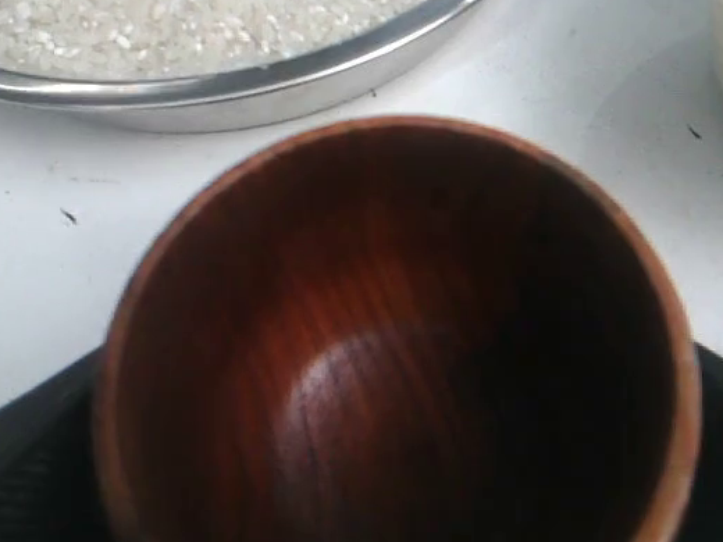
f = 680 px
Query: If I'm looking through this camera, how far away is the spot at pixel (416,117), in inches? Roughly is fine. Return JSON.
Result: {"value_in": 4}
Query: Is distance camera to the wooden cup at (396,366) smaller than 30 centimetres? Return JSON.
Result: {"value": true}
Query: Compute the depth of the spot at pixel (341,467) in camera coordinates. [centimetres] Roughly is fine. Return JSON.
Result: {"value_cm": 12}
